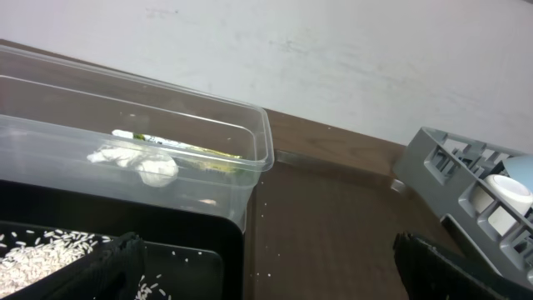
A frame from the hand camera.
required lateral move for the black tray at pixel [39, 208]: Left.
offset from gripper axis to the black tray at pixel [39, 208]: 0.203 meters left, 0.079 meters down.
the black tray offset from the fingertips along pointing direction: 0.120 meters.
